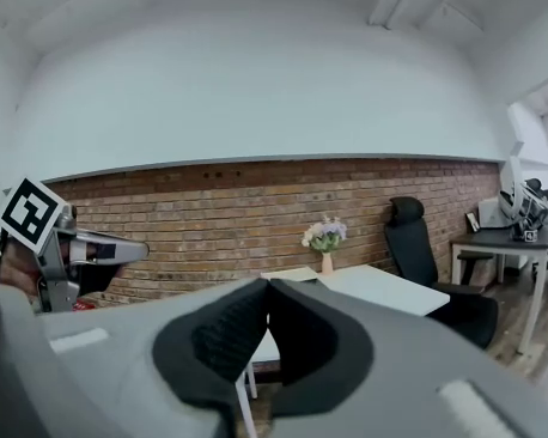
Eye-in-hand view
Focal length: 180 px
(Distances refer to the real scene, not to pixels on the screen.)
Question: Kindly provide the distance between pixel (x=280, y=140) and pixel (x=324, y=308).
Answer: 0.926 metres.

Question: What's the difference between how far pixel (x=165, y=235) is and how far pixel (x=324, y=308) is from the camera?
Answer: 0.899 metres.

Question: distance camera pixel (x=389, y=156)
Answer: 1.005 metres.

